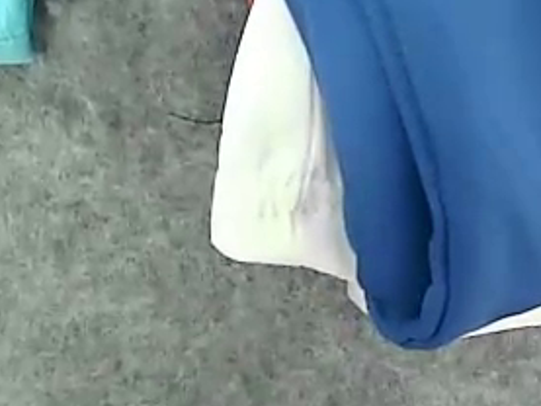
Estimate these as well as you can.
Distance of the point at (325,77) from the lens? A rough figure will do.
Roughly 14 centimeters
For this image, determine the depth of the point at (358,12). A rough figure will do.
Roughly 14 centimeters
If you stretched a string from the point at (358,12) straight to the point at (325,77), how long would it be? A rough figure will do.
Roughly 1 centimeter
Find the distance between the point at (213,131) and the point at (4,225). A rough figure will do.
Roughly 6 centimeters
